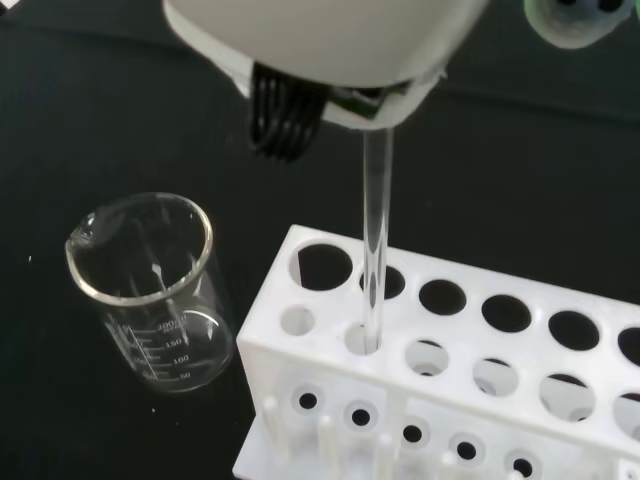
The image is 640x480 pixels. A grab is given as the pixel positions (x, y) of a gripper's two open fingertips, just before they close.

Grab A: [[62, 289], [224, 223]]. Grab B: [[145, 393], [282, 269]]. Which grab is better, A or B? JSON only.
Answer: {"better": "A", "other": "slips"}

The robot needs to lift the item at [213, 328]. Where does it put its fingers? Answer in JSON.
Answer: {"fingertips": [[70, 318], [238, 246]]}

